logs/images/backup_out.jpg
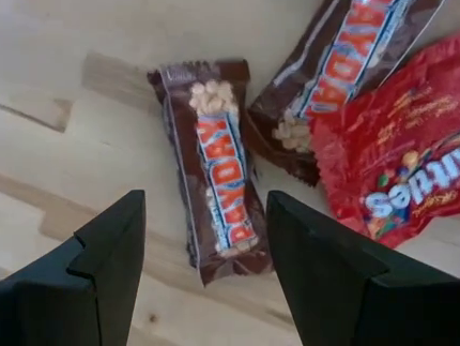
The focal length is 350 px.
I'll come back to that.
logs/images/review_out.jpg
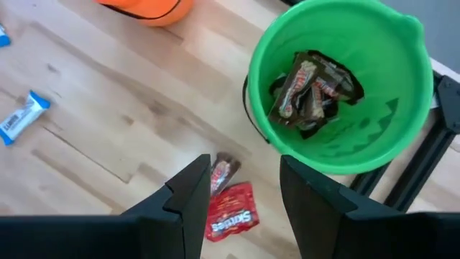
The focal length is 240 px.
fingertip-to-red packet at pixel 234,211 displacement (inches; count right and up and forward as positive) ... [-0.1, -6.9, 7.1]
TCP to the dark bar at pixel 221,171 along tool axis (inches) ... 7.4
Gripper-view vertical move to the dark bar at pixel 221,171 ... down
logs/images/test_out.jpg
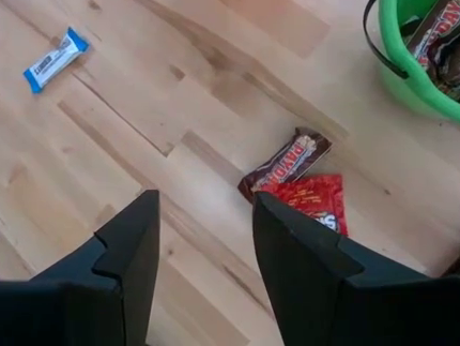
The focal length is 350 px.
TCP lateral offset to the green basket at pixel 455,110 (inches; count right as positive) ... 6.2
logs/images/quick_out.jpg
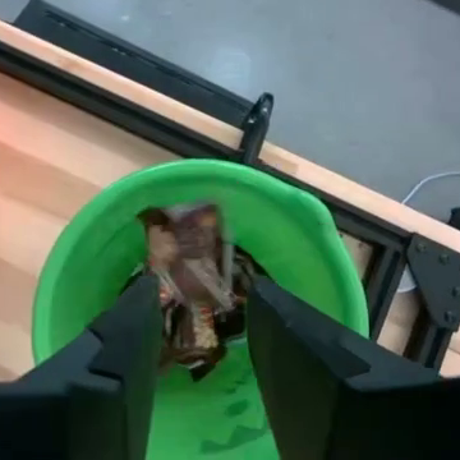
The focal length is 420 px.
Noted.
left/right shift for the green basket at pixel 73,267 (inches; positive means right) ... -2.5
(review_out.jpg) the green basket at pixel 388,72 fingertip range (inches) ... 8.9
